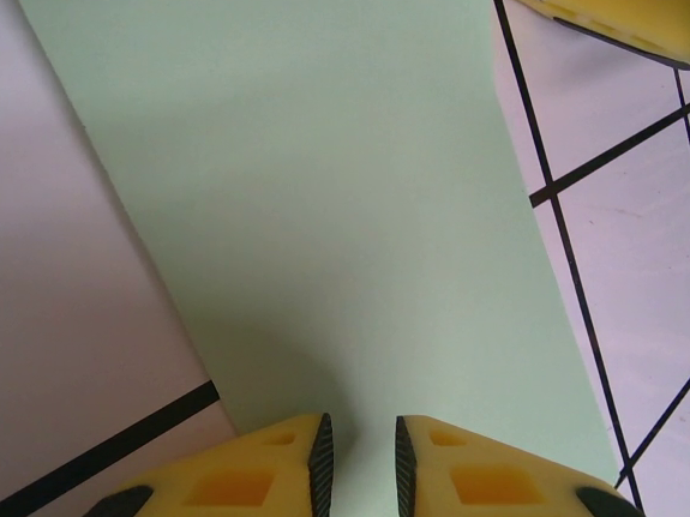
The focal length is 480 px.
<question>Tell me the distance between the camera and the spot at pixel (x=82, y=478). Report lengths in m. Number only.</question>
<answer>0.07</answer>
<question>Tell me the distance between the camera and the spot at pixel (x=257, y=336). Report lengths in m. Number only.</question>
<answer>0.09</answer>
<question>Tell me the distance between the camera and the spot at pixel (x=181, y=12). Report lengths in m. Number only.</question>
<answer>0.08</answer>
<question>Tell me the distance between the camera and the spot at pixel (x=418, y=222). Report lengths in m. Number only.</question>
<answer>0.11</answer>
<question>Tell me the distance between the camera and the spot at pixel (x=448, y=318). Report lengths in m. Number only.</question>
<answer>0.12</answer>
